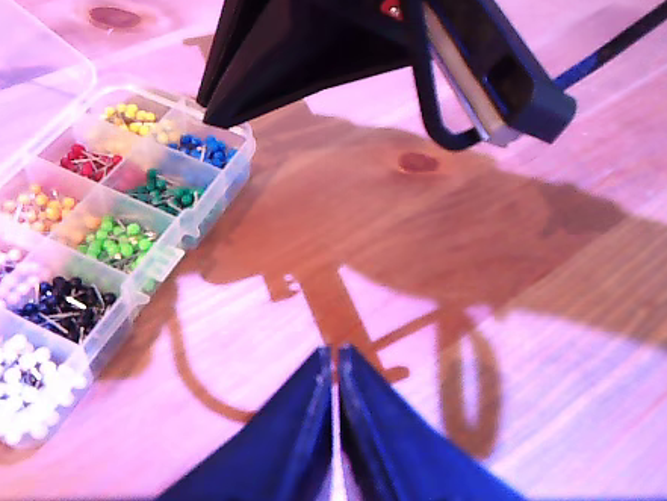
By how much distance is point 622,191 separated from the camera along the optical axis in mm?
268

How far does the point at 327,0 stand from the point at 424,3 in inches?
0.93

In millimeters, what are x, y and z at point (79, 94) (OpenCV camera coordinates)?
(-101, -62, 268)

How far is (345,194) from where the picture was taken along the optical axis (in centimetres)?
25.1

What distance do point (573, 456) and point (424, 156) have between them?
0.12m

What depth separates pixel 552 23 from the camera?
0.34 meters

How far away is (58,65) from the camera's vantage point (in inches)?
10.88

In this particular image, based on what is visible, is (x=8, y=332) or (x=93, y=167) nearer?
(x=8, y=332)

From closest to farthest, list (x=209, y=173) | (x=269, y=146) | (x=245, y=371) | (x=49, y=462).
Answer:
1. (x=49, y=462)
2. (x=245, y=371)
3. (x=209, y=173)
4. (x=269, y=146)

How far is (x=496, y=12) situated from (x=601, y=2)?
234 millimetres

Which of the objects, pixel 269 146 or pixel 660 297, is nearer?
pixel 660 297

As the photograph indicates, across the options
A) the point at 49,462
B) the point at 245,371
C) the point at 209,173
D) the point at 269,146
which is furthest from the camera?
the point at 269,146

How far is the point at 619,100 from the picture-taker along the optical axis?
303 mm

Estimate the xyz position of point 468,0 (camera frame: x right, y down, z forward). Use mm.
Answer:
(31, -57, 154)

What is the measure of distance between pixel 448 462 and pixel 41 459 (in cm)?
13.2

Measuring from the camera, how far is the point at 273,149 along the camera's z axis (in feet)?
0.86

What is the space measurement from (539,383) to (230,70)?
0.13 m

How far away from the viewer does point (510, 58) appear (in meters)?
0.15

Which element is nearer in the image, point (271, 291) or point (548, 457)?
point (548, 457)

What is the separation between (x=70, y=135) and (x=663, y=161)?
0.760ft

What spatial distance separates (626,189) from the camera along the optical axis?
26.9 centimetres

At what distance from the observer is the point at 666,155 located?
28.3cm

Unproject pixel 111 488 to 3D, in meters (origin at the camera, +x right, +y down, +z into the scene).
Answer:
(-0.057, 0.061, 0.179)
